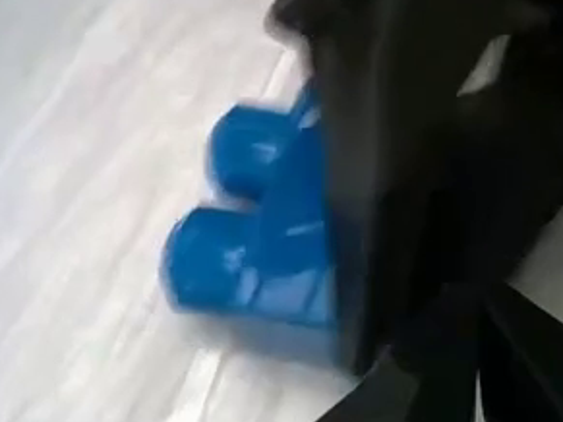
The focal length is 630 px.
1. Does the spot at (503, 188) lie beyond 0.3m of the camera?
no
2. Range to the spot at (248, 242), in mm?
Close to 143mm.
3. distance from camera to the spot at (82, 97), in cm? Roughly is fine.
It's about 20cm away.
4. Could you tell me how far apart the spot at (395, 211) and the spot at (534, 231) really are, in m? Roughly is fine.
The distance is about 0.03m.
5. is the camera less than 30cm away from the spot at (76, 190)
yes
